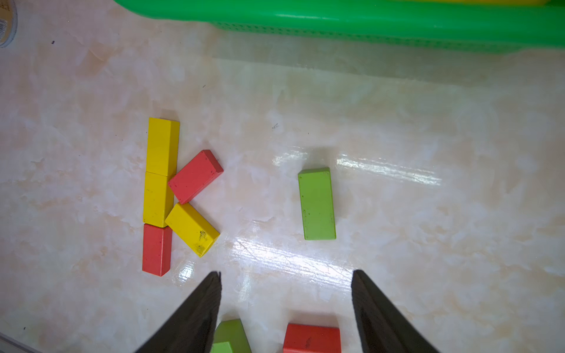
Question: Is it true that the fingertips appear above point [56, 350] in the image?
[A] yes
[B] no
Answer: A

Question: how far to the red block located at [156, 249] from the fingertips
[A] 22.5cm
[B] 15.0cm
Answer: A

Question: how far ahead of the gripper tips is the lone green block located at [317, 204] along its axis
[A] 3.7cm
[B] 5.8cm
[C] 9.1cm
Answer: C

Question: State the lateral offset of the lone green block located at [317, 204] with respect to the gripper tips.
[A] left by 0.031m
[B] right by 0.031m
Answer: B

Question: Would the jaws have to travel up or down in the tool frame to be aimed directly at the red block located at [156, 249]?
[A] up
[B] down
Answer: B

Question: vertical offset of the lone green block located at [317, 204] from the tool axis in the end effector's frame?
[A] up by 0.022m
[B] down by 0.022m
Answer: B

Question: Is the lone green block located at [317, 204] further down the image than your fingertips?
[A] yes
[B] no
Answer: B

